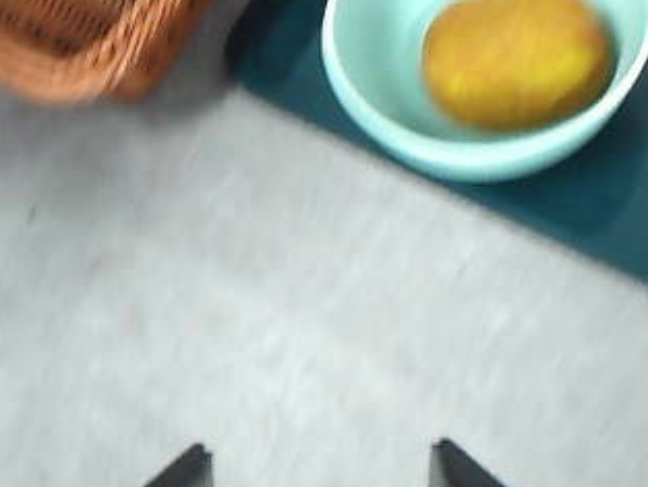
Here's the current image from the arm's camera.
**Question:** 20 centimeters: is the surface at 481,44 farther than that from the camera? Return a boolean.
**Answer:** True

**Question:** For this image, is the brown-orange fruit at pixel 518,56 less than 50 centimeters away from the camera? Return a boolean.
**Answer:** True

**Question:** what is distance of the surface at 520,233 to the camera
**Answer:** I'd estimate 37.2 centimeters.

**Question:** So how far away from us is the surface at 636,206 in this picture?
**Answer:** About 36.1 centimeters.

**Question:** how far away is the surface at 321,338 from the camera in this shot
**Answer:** 37.3 centimeters from the camera.

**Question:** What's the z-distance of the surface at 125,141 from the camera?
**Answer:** The camera is 42.9 centimeters from the surface at 125,141.

